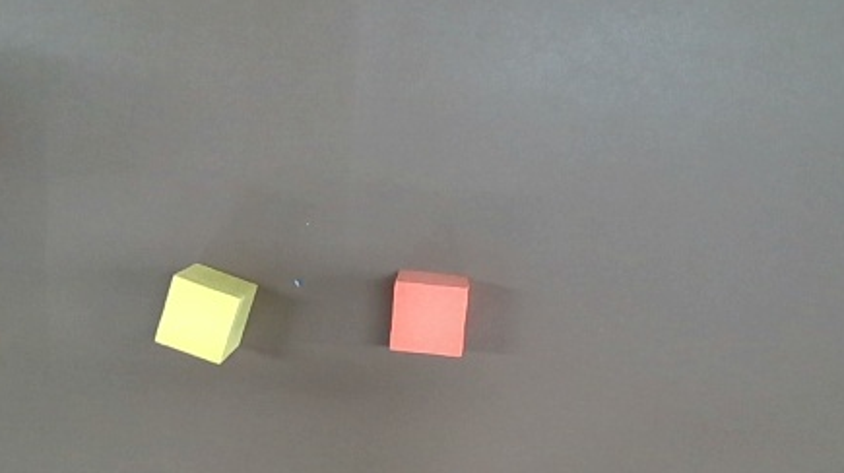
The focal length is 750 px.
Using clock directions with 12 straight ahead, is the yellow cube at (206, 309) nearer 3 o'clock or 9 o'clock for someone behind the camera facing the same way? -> 9 o'clock
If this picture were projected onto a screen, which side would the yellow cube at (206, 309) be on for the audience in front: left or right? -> Left
